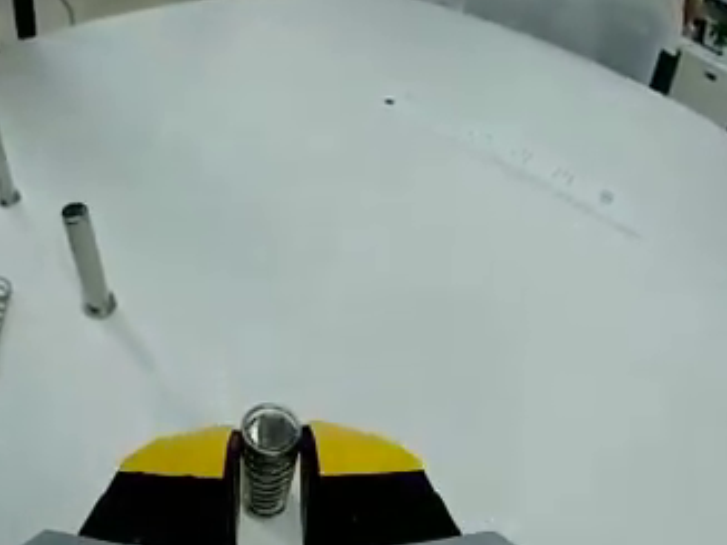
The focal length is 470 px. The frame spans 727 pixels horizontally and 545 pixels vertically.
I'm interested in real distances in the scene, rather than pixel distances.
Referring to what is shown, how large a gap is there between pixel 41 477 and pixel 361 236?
0.206m

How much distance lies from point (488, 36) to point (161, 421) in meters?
0.830

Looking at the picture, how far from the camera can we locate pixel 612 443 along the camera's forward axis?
0.194 m

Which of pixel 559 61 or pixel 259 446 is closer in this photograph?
pixel 259 446

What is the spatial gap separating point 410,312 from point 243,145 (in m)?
0.184

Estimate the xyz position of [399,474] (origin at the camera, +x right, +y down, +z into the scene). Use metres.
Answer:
(0.009, 0.041, 0.089)

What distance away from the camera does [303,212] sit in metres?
0.280

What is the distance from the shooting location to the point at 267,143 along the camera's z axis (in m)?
0.336

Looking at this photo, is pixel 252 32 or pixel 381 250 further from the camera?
pixel 252 32

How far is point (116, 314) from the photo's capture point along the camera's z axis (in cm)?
19.7

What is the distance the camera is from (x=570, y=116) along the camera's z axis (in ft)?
1.664

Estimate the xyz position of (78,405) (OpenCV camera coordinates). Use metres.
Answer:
(-0.110, 0.057, 0.159)

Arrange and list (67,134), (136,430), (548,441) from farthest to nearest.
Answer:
(67,134)
(548,441)
(136,430)

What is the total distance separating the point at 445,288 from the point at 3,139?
0.352 metres

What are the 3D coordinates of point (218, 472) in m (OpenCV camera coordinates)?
(-0.027, 0.041, 0.085)

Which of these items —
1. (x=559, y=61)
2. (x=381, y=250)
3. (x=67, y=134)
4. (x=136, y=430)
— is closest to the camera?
(x=136, y=430)

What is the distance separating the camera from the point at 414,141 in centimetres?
37.7

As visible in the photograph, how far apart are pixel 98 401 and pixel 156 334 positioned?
0.139 feet

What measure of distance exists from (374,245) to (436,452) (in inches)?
4.98

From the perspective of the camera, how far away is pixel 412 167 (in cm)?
34.4

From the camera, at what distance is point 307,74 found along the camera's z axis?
46.0cm

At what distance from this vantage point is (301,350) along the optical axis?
206 mm

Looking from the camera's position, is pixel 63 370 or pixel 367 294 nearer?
pixel 63 370
